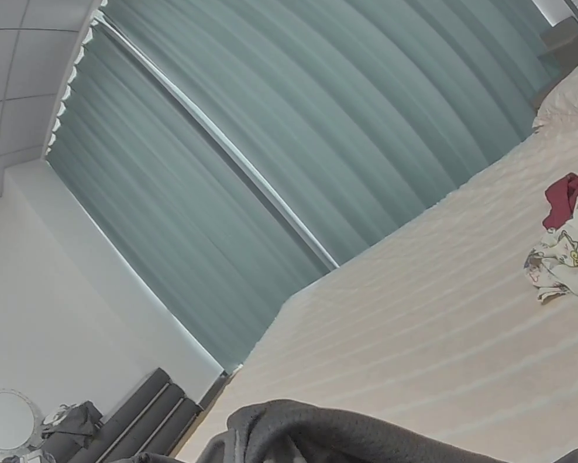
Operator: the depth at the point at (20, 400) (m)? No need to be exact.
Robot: Its depth is about 1.53 m.
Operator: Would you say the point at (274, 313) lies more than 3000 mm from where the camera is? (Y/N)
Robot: N.
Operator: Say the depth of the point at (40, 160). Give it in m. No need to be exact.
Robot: Roughly 2.49 m.
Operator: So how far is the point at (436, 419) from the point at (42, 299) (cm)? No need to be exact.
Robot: 294 cm or so.
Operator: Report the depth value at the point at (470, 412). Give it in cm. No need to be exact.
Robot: 37 cm.
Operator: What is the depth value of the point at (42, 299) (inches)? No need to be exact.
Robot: Maybe 82 in.
